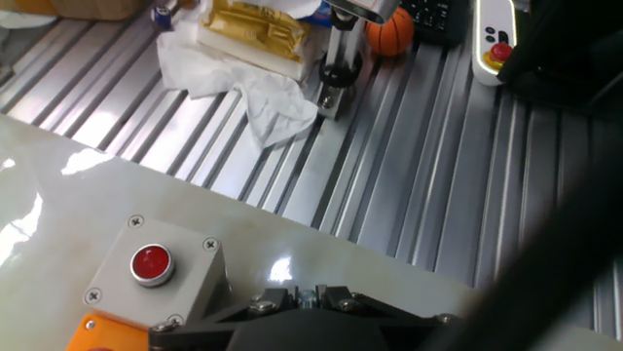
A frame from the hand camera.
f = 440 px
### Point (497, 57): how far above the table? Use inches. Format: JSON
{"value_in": 1.9}

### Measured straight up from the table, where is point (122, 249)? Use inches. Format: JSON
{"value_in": 3.2}

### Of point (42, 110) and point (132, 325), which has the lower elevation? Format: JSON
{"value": "point (42, 110)"}

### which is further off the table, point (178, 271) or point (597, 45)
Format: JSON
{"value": "point (178, 271)"}

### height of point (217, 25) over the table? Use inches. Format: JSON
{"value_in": 1.8}

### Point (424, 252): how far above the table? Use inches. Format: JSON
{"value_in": 0.0}

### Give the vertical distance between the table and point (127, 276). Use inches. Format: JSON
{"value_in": 3.2}

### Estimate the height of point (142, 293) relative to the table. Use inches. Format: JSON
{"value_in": 3.2}

